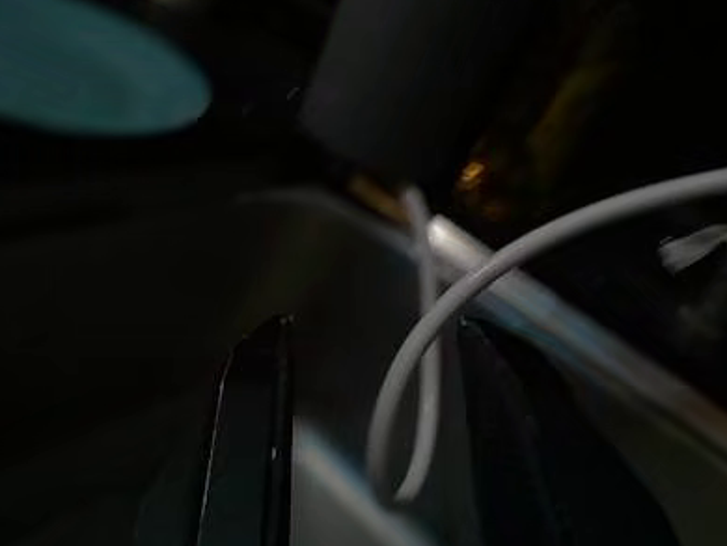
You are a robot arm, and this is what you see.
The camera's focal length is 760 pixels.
**Question:** Tell me how far into the scene the spot at pixel (556, 71) sits, measured from the camera.
**Answer:** 0.465 m

**Question:** Range to the spot at pixel (442, 304)?
**Answer:** 0.354 m

**Question:** Estimate how far from the lens the spot at pixel (411, 135) is.
**Answer:** 0.480 m

**Question:** Which of the two, the spot at pixel (556, 103) or the spot at pixel (627, 496), is further from the camera?
**Answer:** The spot at pixel (556, 103)

**Question:** Need to know if the spot at pixel (472, 241) is further from the camera than the spot at pixel (452, 295). Reply YES or NO.
**Answer:** YES

